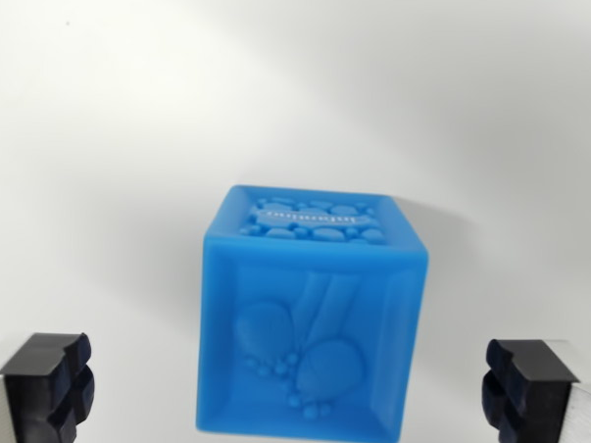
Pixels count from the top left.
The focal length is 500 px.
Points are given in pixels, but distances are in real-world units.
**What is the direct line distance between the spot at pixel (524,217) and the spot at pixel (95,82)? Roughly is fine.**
Approx. 15 centimeters

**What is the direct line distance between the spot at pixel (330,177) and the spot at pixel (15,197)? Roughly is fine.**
Approx. 11 centimeters

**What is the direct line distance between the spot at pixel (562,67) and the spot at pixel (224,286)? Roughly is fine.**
Approx. 12 centimeters

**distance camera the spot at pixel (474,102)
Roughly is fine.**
Approx. 16 centimeters

